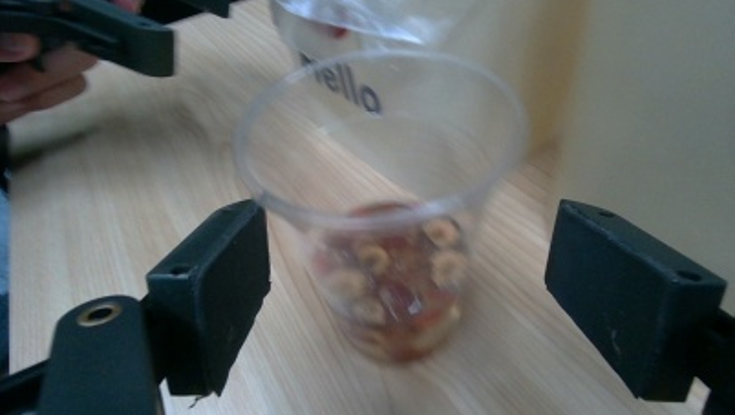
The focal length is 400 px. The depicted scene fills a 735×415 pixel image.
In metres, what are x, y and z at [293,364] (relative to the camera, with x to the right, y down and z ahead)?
(-0.029, 0.061, 0.155)

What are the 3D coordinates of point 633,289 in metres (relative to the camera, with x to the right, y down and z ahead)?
(0.048, 0.015, 0.072)

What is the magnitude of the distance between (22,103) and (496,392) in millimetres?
291

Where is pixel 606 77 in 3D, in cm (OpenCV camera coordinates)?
(6.9, -3.8, 11.4)

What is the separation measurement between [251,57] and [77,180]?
0.167 meters

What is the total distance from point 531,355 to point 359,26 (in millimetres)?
135

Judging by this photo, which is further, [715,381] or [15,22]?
[15,22]

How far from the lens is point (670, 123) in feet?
0.327

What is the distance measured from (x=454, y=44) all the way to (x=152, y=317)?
124mm

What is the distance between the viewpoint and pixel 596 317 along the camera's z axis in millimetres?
81

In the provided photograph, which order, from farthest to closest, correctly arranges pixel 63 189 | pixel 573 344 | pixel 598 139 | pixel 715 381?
pixel 63 189 → pixel 573 344 → pixel 598 139 → pixel 715 381

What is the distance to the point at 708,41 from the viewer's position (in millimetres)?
83

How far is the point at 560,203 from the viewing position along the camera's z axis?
0.093 m

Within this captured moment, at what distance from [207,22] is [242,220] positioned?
1.336 ft

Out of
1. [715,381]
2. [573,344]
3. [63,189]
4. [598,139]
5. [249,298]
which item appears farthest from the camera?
[63,189]

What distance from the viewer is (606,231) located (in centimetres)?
7.9

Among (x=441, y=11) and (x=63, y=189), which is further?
(x=63, y=189)

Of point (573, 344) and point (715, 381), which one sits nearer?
point (715, 381)

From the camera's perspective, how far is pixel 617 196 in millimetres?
130

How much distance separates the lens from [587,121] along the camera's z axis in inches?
5.05

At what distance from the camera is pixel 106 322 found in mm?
60

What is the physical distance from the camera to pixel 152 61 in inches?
6.60

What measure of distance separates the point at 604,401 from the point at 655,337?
86mm
